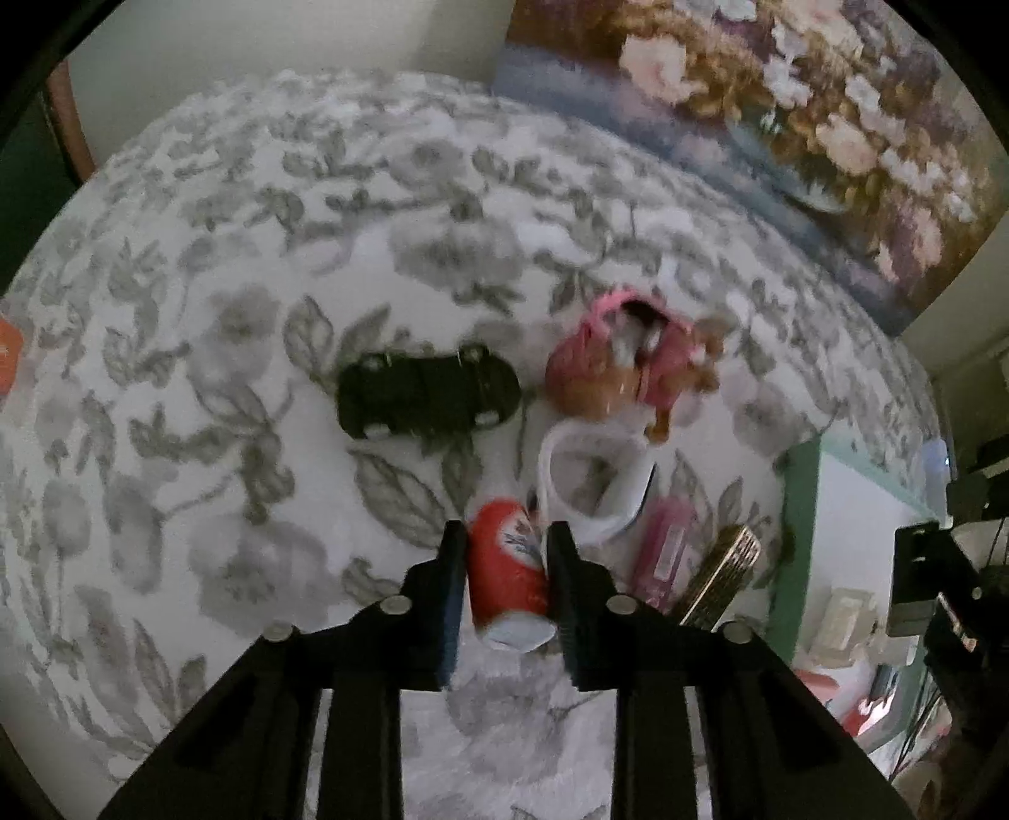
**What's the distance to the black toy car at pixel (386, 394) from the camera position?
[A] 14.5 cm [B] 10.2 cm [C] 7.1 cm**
[A]

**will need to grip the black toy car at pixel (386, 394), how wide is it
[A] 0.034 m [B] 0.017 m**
[A]

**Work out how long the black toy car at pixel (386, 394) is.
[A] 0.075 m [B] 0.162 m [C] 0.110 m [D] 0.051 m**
[A]

